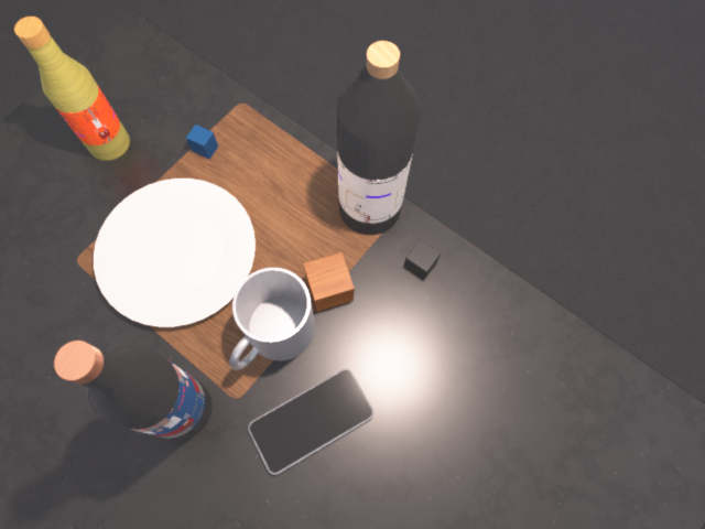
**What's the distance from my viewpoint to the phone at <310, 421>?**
roughly 702 mm

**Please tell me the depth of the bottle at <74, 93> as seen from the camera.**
roughly 705 mm

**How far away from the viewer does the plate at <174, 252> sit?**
roughly 783 mm

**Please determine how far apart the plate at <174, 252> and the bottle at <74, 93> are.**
roughly 232 mm

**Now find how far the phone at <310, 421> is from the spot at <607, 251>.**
roughly 1084 mm

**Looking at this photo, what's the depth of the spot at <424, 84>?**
roughly 1669 mm

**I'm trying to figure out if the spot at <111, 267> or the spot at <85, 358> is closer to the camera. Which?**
the spot at <85, 358>

